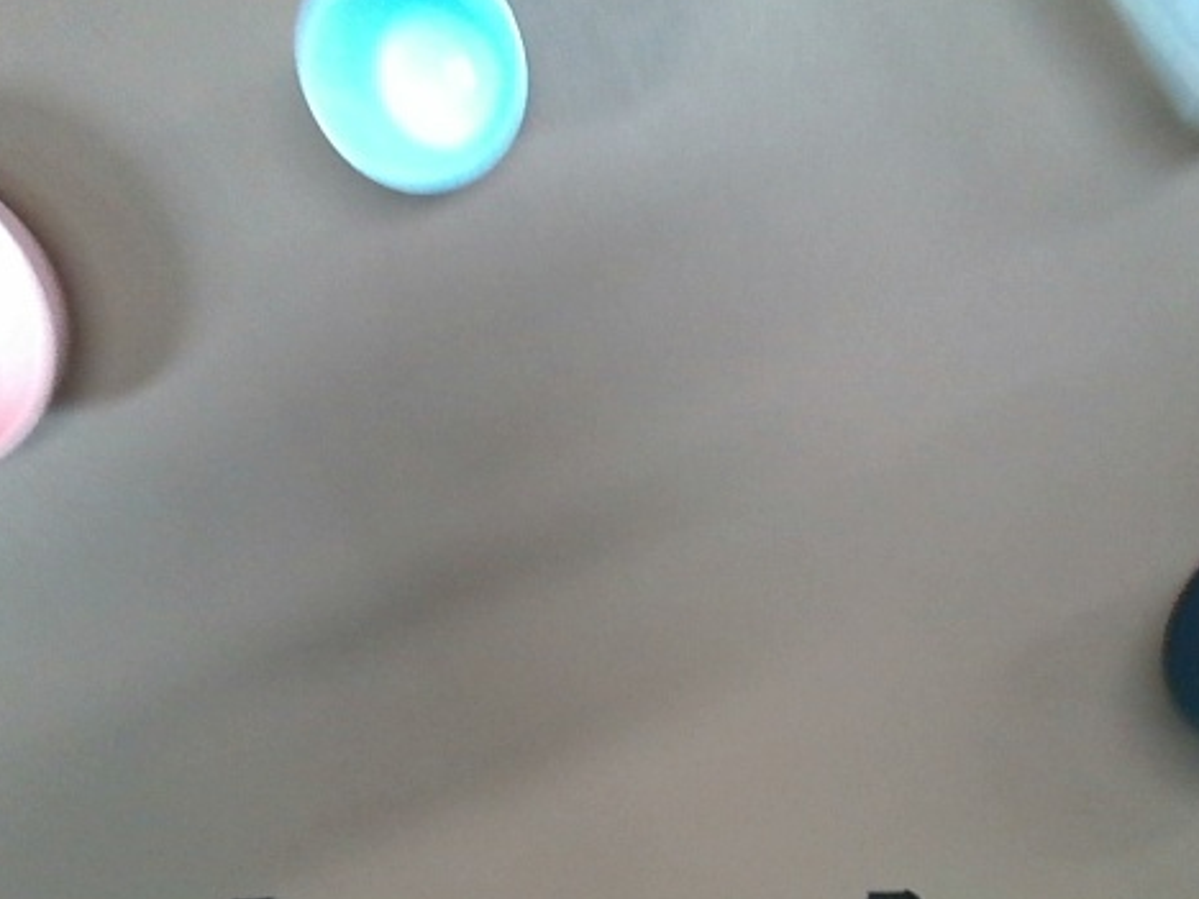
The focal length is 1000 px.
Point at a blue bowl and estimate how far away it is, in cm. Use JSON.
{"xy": [413, 75], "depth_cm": 40.4}
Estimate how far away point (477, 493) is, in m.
0.487
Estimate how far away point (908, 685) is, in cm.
54.3
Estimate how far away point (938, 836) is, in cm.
58.4
